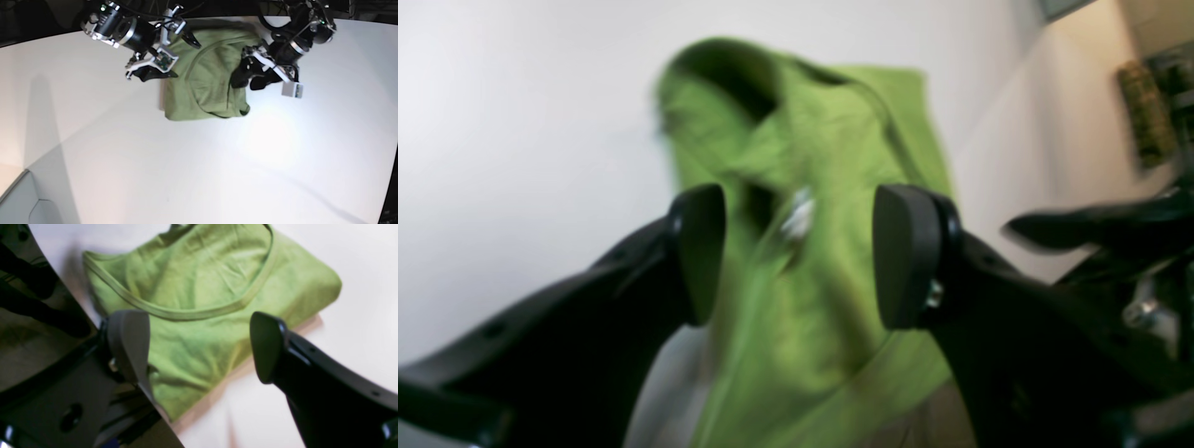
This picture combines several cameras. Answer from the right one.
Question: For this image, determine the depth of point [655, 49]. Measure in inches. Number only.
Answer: 6.8

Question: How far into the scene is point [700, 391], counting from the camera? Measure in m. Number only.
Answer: 0.153

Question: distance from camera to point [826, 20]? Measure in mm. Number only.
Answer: 233

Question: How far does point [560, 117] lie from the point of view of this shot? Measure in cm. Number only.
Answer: 14.6

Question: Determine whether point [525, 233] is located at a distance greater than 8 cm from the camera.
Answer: yes

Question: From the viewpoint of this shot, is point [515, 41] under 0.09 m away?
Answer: no

